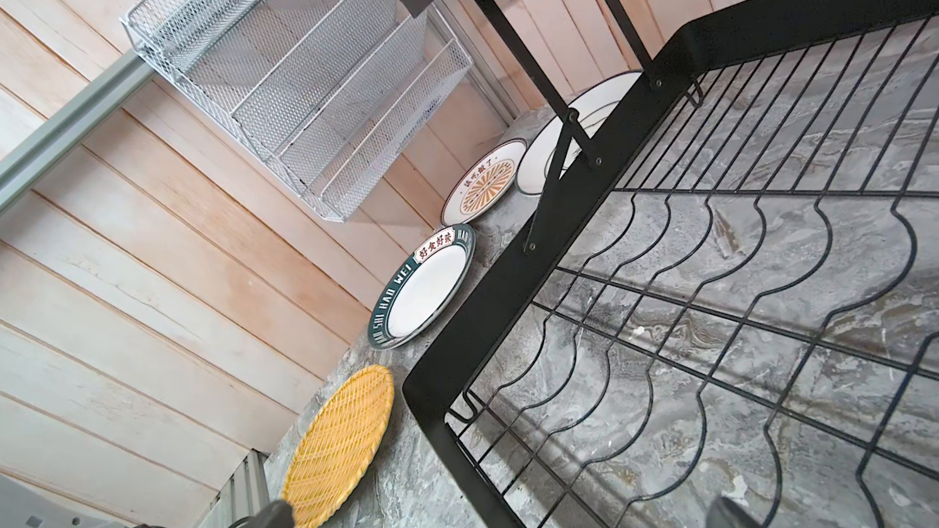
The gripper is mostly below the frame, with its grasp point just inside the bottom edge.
Tell me how far the end effector's fingertips are from the yellow woven plate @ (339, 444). Measure in metres.
=> Looks like 0.441 m.
